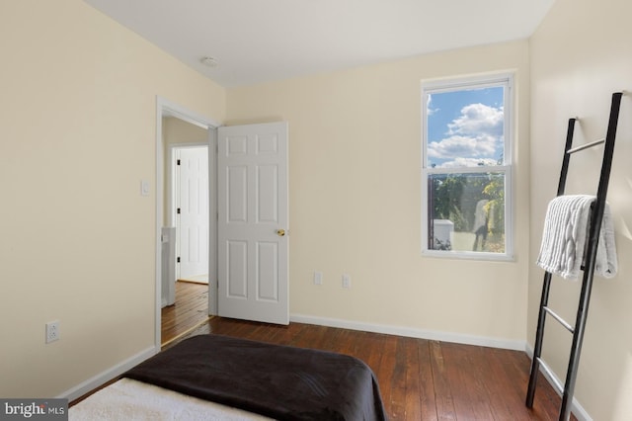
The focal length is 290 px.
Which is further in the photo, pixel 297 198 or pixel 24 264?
pixel 297 198

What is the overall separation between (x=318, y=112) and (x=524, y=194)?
6.54 feet

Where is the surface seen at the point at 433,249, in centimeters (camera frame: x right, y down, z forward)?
(110, 37, 274)

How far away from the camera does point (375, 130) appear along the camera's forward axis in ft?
9.22

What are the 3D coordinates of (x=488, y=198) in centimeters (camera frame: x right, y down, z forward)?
(152, -11, 259)

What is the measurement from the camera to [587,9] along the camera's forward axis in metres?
1.61

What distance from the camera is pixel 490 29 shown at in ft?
7.41

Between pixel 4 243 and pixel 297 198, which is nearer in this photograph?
pixel 4 243

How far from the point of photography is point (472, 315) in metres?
2.57

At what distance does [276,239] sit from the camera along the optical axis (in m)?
3.04

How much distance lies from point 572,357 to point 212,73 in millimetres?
3465

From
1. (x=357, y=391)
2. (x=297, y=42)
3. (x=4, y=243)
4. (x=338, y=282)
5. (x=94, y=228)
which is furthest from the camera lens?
(x=338, y=282)

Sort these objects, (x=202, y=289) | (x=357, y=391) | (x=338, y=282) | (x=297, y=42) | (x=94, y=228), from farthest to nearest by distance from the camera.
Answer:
(x=202, y=289) → (x=338, y=282) → (x=297, y=42) → (x=94, y=228) → (x=357, y=391)

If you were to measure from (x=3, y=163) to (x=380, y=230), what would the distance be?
2.64m

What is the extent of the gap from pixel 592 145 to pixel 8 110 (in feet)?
9.87

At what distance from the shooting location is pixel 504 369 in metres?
2.19

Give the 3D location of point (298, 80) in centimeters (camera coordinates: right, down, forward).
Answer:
(-18, -136, 307)

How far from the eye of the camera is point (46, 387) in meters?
1.72

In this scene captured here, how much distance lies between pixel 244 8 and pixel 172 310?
3192mm

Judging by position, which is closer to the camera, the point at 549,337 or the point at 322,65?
the point at 549,337

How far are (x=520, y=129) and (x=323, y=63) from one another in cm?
182

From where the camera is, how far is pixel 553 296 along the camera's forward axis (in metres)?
1.94

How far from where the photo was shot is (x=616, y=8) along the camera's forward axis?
4.52ft
